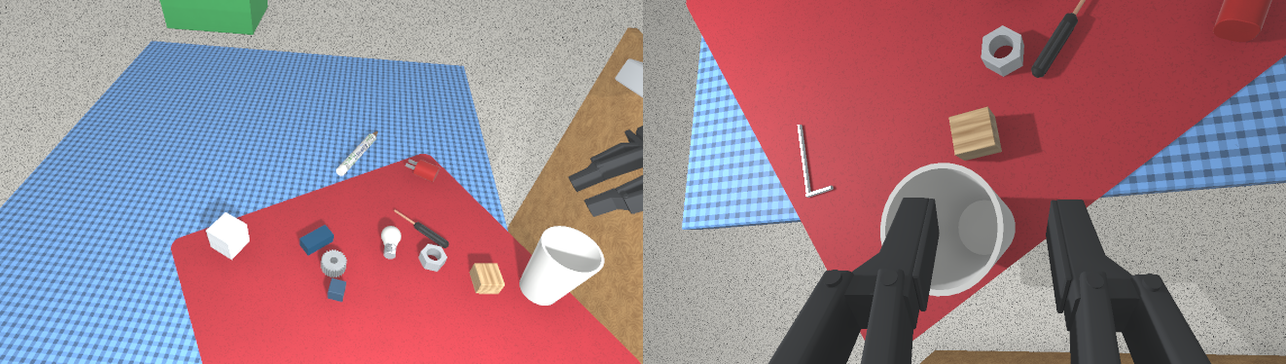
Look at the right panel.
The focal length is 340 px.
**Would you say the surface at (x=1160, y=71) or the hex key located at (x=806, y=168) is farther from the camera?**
The hex key located at (x=806, y=168).

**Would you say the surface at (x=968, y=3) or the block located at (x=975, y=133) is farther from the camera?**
The surface at (x=968, y=3).

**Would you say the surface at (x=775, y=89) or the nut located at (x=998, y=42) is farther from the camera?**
The surface at (x=775, y=89).

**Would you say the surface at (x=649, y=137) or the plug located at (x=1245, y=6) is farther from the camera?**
The surface at (x=649, y=137).

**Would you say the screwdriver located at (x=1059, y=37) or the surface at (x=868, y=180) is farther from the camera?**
The surface at (x=868, y=180).

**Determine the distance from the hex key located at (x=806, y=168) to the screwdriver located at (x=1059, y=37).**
25.5 cm.

